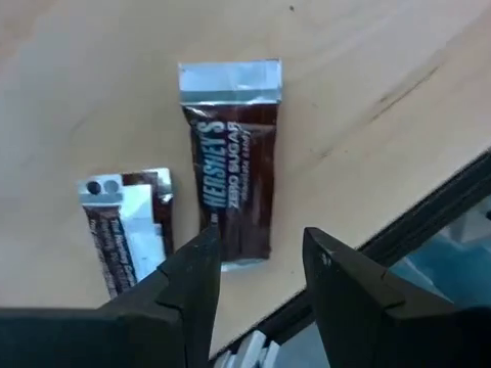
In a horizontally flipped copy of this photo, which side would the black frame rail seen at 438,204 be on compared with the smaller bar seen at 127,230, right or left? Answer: left
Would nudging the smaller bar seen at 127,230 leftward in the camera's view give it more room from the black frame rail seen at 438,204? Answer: yes
